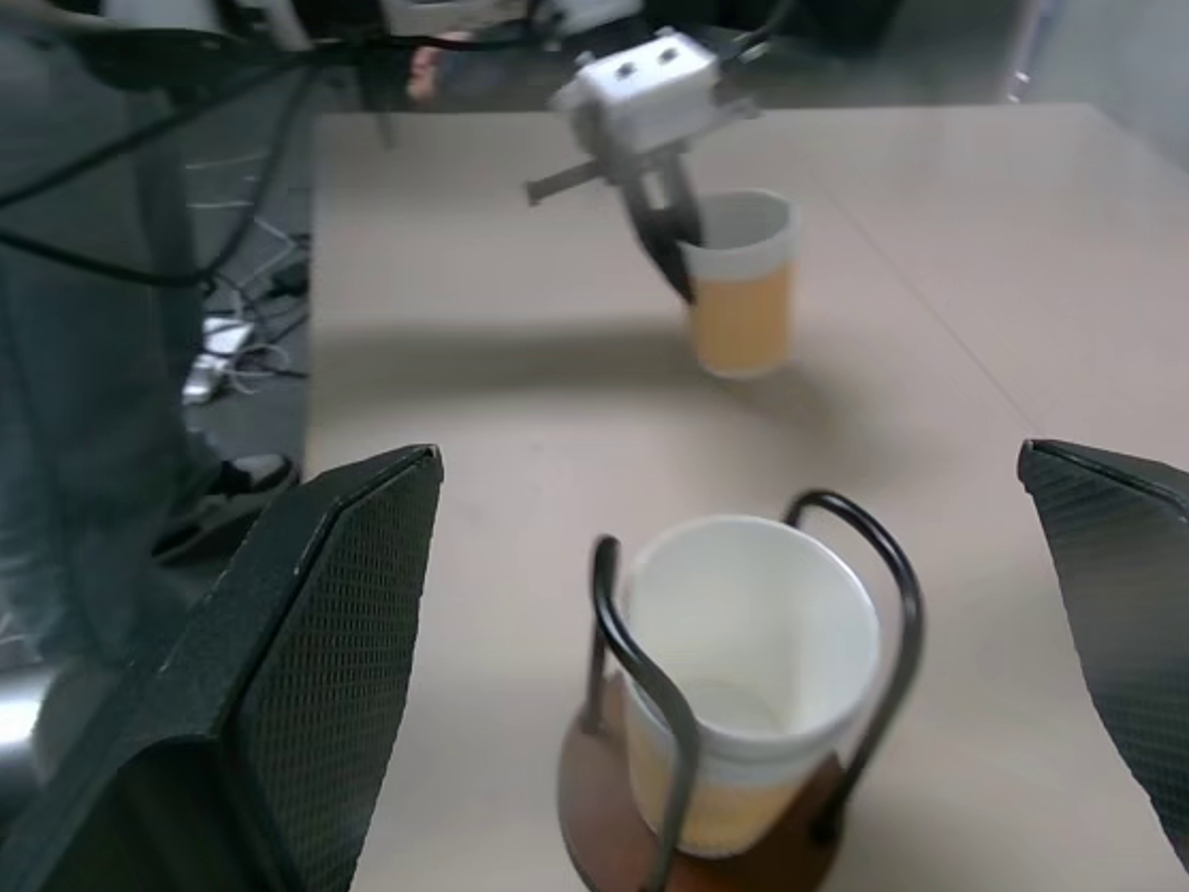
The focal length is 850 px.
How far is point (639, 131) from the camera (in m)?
0.361
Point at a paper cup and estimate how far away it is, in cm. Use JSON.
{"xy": [746, 611], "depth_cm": 27.2}
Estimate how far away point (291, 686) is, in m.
0.064
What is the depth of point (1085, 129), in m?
0.867
